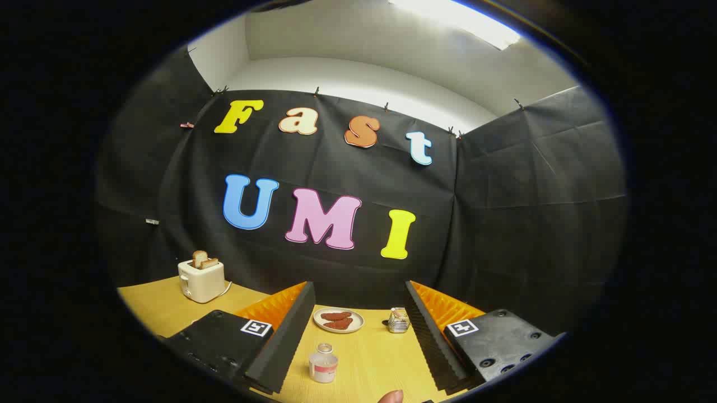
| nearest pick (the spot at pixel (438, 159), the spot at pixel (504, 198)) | the spot at pixel (504, 198) |
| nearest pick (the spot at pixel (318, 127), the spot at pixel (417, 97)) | the spot at pixel (318, 127) |
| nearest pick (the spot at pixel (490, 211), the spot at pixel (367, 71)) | the spot at pixel (490, 211) |
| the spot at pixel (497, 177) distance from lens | 80 cm |
